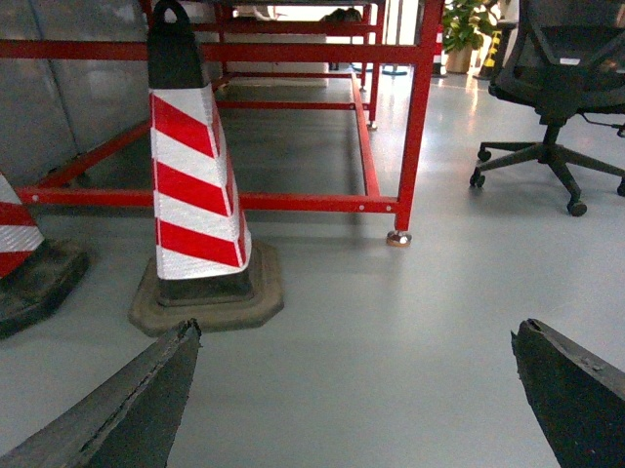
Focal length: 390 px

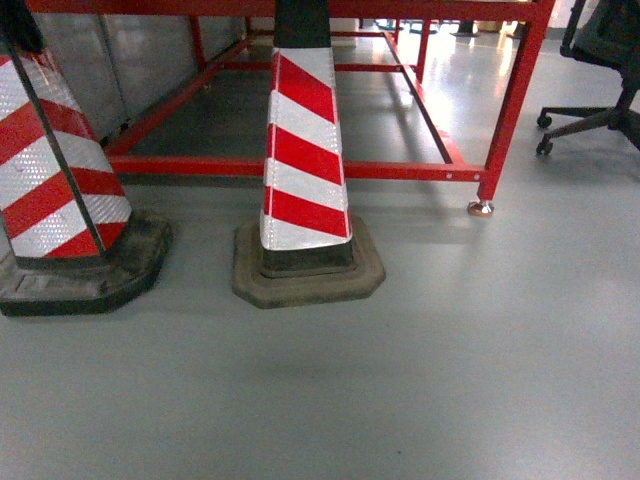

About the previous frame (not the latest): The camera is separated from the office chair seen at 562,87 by 133.7 centimeters.
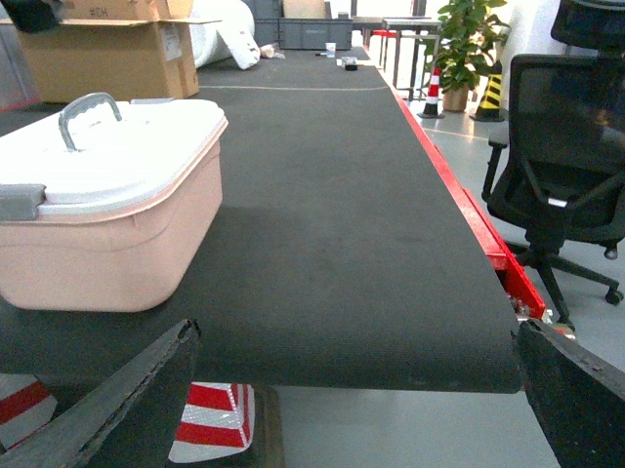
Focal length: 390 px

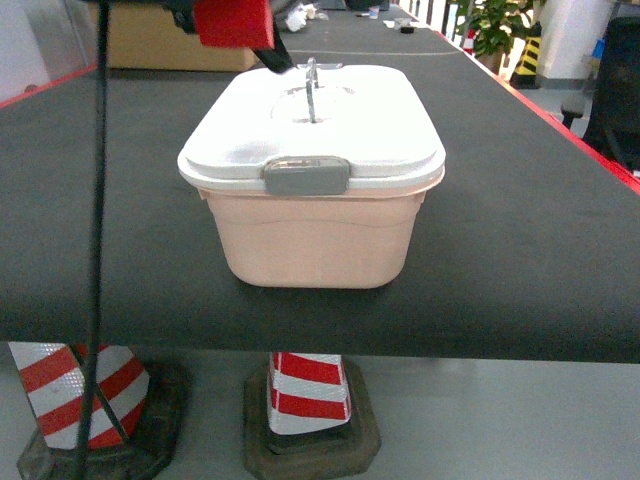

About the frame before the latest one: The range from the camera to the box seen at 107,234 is 35.3 centimeters.
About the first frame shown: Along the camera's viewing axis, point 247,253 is 99.6 centimeters out.
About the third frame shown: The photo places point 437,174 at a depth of 80.6 centimeters.
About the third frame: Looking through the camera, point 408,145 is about 96.4 centimeters away.
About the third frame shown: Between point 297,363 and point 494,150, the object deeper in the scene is point 494,150.
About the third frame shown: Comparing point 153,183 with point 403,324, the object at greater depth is point 403,324.
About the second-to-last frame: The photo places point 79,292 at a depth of 40.2 centimeters.
